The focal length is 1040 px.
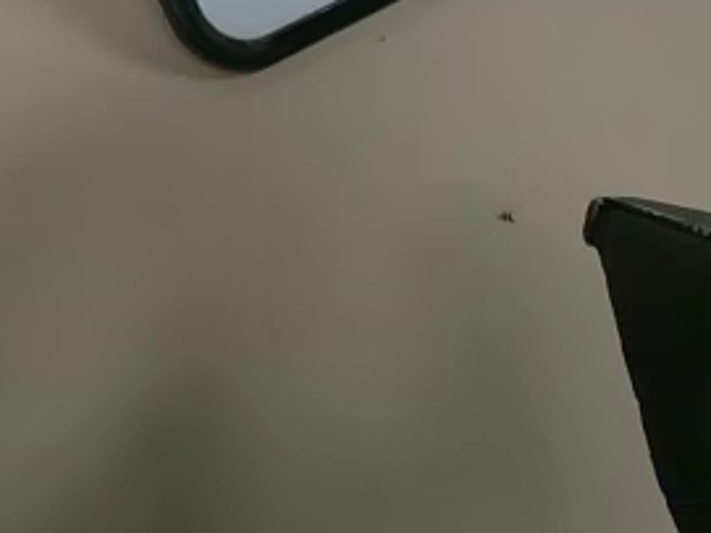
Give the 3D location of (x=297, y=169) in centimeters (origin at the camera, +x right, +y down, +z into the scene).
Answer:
(-0.9, -1.5, 16.0)

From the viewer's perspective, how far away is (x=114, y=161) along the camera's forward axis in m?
0.154

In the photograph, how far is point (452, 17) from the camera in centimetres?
18.1

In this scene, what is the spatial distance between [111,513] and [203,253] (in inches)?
1.66

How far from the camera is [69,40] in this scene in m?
0.164

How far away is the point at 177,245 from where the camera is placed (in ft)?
0.484

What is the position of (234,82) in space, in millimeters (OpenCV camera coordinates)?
(-20, -30, 167)

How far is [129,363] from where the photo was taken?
13.2 centimetres

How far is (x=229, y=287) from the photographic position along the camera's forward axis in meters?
0.144

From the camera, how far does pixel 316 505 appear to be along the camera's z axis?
12.2 centimetres

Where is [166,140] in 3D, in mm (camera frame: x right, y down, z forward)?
(-29, -20, 159)

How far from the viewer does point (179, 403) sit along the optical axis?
130 millimetres

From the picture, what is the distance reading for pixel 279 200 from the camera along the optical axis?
6.14 inches
